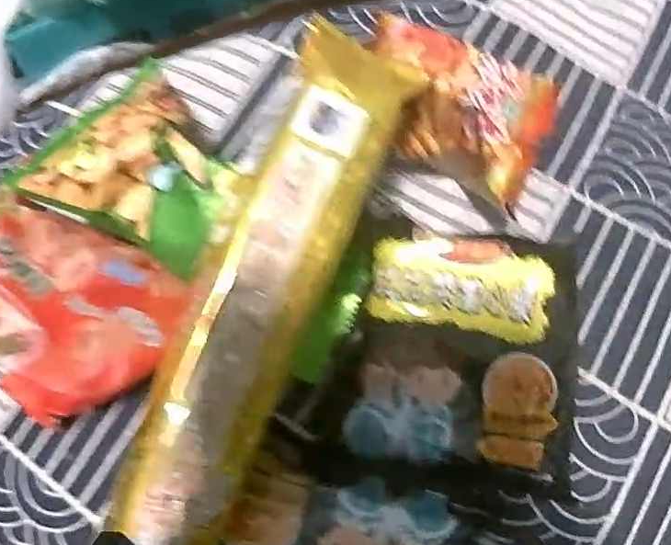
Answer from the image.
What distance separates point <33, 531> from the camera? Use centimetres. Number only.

18.1

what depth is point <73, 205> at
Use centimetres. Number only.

18.4

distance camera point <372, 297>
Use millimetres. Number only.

186

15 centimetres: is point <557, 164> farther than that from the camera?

yep

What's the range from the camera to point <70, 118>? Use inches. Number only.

10.1

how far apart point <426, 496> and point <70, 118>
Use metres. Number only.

0.238

